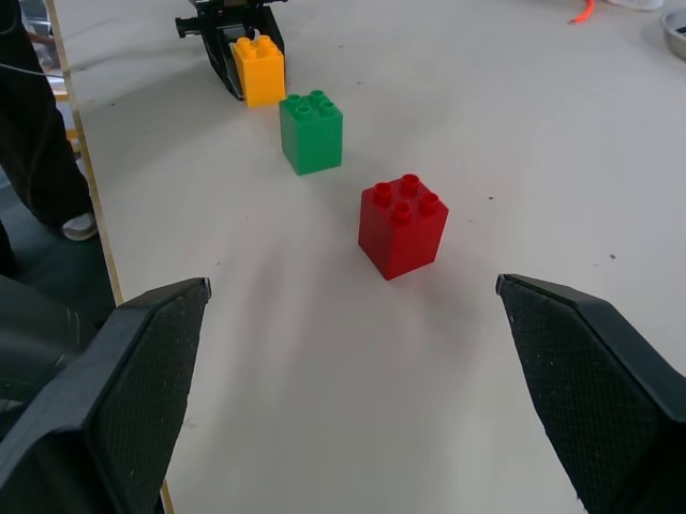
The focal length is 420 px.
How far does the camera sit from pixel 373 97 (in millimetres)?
337

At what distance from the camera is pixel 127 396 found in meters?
0.062

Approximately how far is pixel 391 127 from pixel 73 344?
14.99 inches

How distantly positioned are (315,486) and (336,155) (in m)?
0.188

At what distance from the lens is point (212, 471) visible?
147mm

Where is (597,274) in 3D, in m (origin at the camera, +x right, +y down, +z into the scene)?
(0.132, 0.011, 0.213)

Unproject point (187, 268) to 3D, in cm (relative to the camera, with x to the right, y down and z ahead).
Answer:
(-7.5, 0.7, 21.1)

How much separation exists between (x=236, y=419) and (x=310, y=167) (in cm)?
15.8

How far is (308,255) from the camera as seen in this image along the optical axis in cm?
21.9

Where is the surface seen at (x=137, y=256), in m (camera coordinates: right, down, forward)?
(-0.102, 0.002, 0.216)

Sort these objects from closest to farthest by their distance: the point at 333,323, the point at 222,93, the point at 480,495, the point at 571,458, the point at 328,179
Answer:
the point at 571,458 < the point at 480,495 < the point at 333,323 < the point at 328,179 < the point at 222,93

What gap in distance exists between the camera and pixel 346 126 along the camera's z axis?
0.307 meters

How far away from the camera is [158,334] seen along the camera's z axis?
74 millimetres

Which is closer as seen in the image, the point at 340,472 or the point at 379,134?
the point at 340,472

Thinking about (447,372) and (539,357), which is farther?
(447,372)

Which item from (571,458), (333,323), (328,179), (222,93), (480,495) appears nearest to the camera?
(571,458)

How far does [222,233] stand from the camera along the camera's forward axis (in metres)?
0.229

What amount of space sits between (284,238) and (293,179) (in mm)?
53

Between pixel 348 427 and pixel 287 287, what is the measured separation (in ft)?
0.239

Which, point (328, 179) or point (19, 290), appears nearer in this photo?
point (328, 179)

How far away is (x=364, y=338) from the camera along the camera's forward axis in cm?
18.6

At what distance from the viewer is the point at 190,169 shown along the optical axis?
0.881 ft

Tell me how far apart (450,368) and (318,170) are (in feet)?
0.491
